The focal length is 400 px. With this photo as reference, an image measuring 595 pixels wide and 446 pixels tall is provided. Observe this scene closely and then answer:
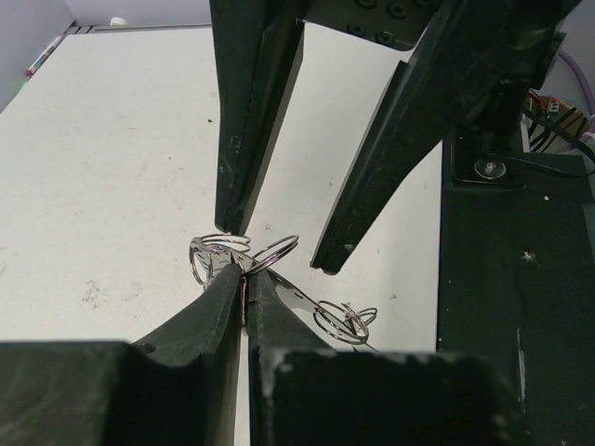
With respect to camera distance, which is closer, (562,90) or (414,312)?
(414,312)

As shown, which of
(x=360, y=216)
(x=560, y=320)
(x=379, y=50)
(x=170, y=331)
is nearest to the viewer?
(x=170, y=331)

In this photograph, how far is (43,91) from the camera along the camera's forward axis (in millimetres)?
666

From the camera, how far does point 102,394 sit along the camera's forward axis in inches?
1.21

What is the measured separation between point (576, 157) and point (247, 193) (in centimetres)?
45.2

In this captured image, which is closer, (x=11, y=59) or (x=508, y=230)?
(x=508, y=230)

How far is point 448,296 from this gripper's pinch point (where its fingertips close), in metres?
0.28

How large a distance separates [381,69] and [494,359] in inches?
16.03

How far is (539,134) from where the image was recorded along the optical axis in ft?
1.59

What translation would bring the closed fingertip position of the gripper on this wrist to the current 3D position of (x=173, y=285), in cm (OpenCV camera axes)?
(-11.3, 4.8, 26.7)

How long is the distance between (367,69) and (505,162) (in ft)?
0.78

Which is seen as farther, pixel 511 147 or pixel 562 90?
pixel 562 90

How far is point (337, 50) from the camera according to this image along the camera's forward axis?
24.33 inches

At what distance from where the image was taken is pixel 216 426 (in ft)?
0.24

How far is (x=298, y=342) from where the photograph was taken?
8.0 centimetres

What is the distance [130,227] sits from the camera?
468 millimetres

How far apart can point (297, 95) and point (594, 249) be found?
1.258 ft

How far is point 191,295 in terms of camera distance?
0.41 meters

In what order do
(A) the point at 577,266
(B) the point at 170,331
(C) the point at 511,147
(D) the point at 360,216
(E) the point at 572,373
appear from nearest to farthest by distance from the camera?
(B) the point at 170,331 < (D) the point at 360,216 < (E) the point at 572,373 < (A) the point at 577,266 < (C) the point at 511,147

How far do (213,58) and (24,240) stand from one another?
1.302ft

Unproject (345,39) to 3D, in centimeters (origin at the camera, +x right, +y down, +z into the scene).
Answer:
(7.3, -28.3, 63.1)

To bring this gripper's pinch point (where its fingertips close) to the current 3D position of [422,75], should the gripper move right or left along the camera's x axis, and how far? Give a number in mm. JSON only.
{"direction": "right", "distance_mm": 45}

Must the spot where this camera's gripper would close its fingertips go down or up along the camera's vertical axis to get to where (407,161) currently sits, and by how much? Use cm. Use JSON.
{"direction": "up", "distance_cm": 3.4}

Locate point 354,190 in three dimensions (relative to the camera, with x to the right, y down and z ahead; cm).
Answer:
(1.5, -0.9, 10.8)

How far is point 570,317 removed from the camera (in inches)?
13.94

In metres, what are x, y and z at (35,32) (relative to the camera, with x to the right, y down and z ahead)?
(-0.511, -0.373, 0.740)

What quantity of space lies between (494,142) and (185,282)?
37.0 cm
